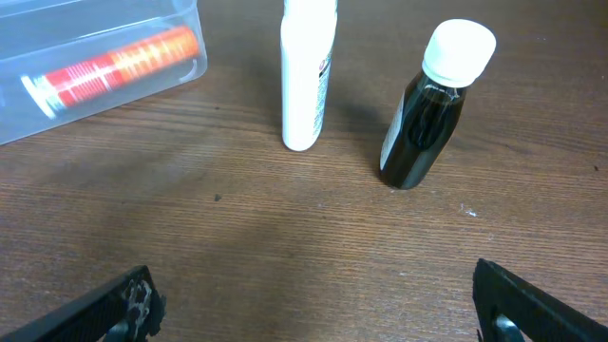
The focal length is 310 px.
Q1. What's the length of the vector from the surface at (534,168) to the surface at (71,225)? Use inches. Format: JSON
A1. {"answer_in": 13.8}

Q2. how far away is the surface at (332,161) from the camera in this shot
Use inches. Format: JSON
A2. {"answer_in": 9.6}

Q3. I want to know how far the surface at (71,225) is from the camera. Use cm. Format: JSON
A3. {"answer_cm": 20.8}

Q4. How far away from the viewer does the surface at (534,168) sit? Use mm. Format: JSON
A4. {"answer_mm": 247}

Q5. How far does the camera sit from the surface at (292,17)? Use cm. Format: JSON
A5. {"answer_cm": 16.6}

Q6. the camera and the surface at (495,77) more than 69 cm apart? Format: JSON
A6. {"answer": false}

